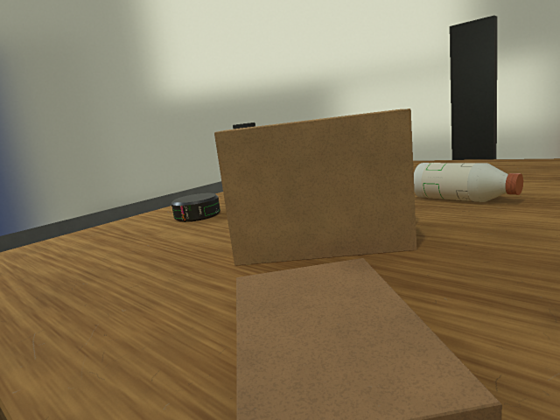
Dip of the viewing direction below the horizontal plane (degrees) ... 13
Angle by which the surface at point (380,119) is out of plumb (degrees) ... 0
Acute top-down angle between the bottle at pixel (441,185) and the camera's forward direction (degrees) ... 40
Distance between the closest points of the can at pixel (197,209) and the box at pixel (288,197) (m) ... 0.207
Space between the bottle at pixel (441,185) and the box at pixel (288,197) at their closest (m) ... 0.161
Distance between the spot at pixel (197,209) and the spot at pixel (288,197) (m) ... 0.297
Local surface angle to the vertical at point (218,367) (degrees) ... 90
